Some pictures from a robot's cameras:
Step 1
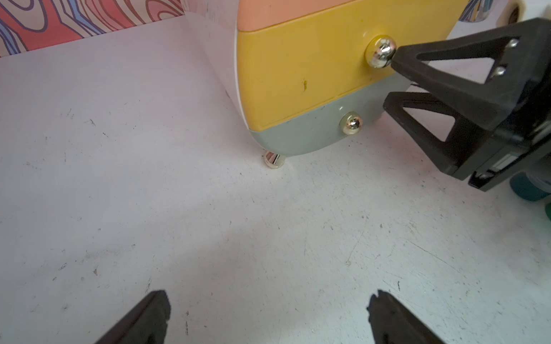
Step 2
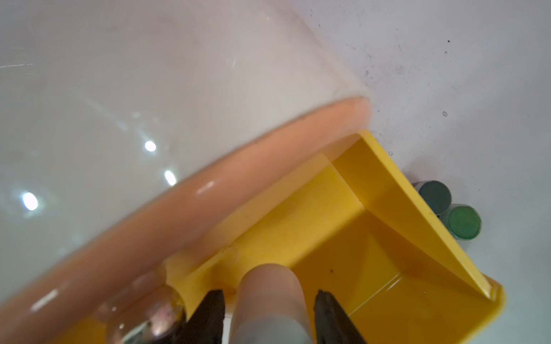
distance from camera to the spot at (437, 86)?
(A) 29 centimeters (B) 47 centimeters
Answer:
A
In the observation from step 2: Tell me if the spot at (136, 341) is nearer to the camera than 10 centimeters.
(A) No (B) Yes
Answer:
B
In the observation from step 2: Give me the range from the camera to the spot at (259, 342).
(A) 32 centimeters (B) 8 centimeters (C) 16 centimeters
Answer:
B
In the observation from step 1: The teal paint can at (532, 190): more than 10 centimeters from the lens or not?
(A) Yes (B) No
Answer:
A
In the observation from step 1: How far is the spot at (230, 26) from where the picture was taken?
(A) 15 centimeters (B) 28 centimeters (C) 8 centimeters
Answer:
A
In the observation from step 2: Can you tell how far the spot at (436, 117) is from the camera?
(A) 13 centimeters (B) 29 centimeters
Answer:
B
